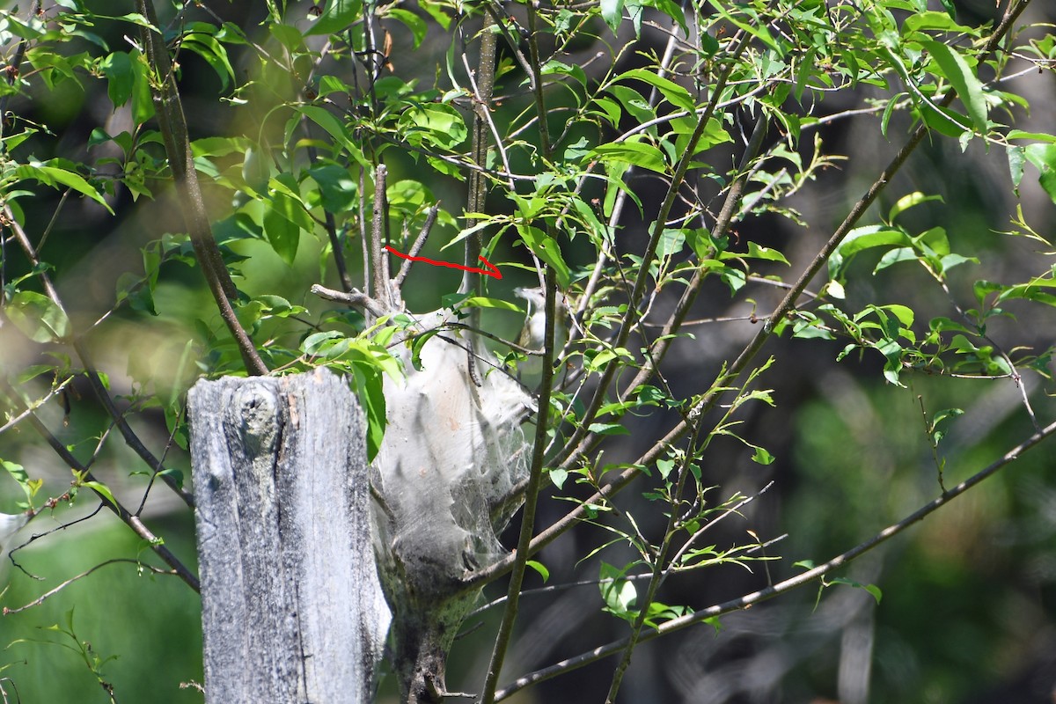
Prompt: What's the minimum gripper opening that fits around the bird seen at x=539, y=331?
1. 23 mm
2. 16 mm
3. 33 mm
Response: 3

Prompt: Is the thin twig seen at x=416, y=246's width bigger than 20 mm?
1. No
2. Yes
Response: 1

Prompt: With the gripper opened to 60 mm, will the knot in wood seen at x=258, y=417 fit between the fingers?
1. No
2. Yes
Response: 2

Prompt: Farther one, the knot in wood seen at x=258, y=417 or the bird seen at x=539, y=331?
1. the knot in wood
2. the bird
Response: 2

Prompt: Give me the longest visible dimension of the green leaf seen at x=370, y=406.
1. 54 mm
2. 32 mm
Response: 1

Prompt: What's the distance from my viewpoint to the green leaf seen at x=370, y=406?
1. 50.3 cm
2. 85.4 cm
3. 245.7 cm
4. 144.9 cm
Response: 2

